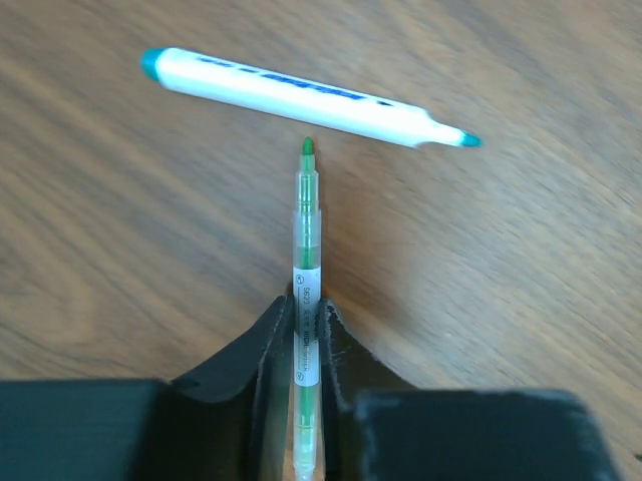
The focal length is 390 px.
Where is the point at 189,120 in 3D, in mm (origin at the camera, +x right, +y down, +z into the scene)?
(-49, -44, 138)

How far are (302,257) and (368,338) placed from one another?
0.043 metres

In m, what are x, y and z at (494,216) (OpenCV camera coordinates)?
(0.058, -0.009, 0.135)

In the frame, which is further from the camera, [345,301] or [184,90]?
[345,301]

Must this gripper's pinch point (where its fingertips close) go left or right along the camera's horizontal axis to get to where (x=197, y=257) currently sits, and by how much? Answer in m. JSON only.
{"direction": "left", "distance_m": 0.042}

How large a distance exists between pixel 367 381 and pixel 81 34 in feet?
0.488

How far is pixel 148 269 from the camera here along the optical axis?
0.509ft

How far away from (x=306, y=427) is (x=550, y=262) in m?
0.112

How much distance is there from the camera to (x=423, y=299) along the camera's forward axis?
145 millimetres

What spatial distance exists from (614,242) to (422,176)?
0.228ft

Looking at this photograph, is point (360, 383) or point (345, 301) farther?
point (345, 301)

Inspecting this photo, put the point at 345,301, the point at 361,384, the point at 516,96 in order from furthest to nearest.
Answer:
the point at 345,301 > the point at 516,96 > the point at 361,384

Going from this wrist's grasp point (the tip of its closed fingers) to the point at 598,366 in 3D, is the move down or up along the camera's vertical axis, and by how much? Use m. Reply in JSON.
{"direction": "down", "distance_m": 0.021}

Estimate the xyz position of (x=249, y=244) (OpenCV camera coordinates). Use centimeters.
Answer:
(-2.9, 0.0, 14.8)

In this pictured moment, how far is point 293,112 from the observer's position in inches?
5.01

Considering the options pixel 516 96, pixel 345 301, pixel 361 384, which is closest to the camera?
pixel 361 384

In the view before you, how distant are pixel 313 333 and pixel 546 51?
12.1 cm

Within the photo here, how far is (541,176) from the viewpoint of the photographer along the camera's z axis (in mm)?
130

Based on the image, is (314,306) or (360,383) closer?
(360,383)

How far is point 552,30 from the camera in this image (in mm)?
118

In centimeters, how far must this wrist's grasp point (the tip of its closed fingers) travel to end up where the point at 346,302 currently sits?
1.6

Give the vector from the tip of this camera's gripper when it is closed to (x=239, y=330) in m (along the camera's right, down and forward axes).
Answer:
(-0.027, 0.011, 0.010)

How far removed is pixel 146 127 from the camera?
140mm

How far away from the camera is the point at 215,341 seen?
16.0 centimetres

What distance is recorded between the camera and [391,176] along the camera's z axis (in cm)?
13.5

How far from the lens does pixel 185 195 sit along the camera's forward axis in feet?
0.477
